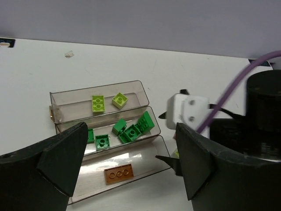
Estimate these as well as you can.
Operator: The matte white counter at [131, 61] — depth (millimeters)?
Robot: roughly 572 mm
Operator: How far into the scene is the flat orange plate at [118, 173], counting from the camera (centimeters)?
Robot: roughly 39.6 cm
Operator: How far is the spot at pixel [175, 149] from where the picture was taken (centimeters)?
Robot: roughly 46.5 cm
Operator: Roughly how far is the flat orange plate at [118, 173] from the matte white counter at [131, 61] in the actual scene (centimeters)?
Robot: roughly 35.2 cm
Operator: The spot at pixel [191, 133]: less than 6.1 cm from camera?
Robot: no
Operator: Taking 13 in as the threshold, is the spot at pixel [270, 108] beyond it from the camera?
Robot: no
